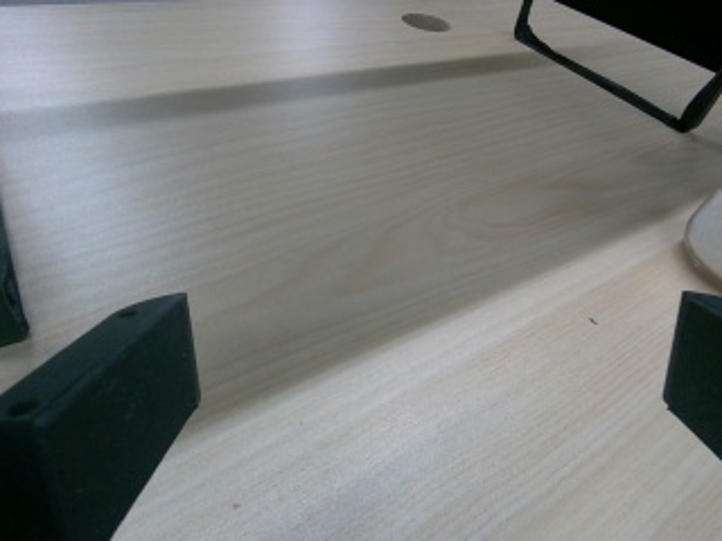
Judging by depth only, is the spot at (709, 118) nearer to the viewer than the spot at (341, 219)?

No.

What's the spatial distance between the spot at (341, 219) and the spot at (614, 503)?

15.2 cm.

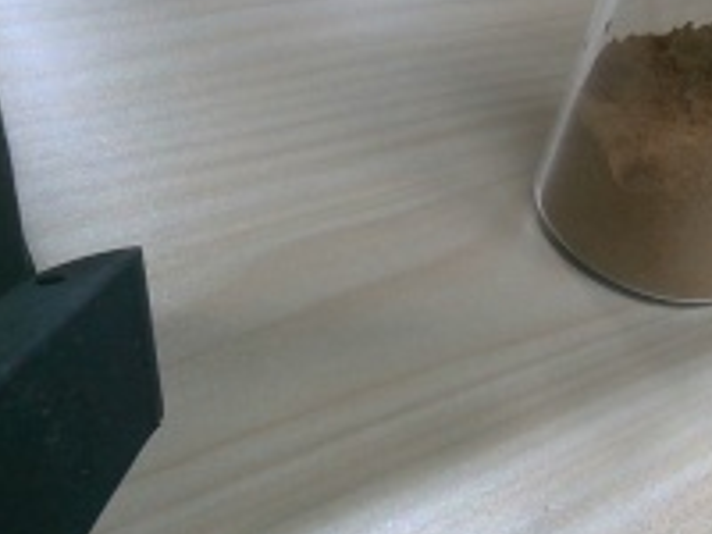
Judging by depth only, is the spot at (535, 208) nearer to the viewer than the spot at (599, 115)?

No.

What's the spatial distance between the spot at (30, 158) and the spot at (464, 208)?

8.5 cm.

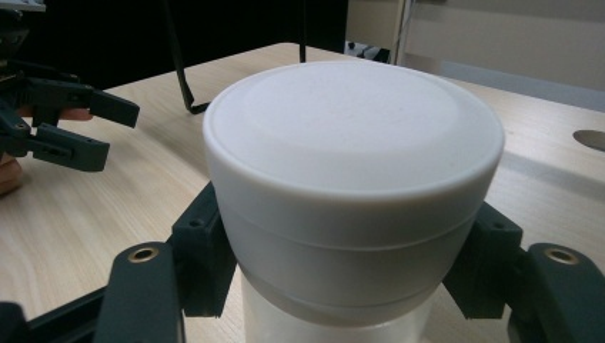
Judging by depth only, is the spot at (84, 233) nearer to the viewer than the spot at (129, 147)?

Yes.

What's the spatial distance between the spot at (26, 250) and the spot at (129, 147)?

11.1 cm.

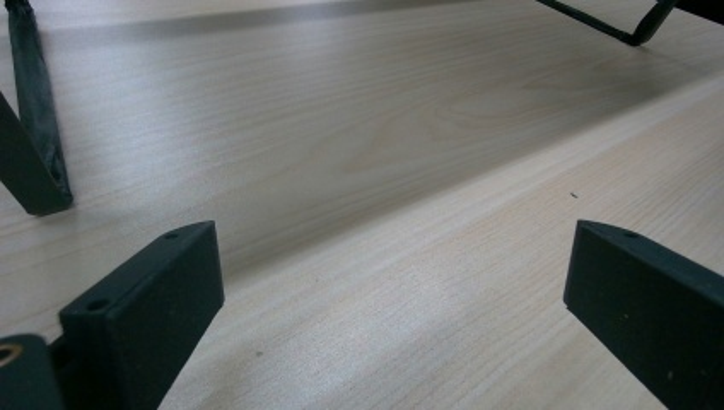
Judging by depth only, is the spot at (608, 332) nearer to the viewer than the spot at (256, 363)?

Yes.

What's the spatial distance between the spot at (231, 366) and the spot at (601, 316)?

9.4 cm.

